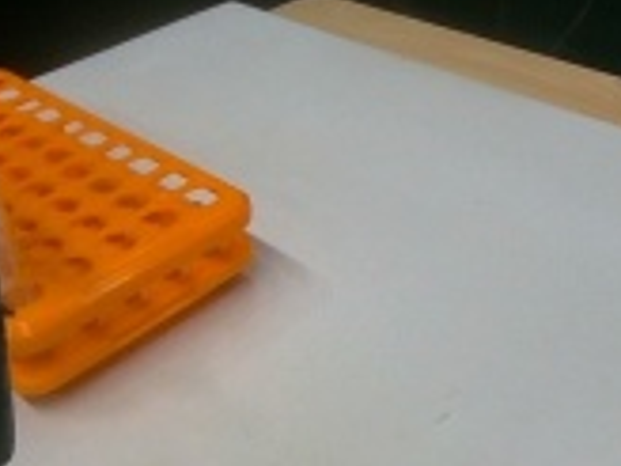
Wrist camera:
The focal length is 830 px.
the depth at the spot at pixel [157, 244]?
Roughly 34.4 cm.
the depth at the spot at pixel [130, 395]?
Roughly 33.8 cm.
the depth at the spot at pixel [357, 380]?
Roughly 33.2 cm.
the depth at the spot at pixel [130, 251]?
Roughly 33.9 cm.
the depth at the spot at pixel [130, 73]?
Roughly 61.1 cm.
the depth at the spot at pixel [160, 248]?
Roughly 34.2 cm.
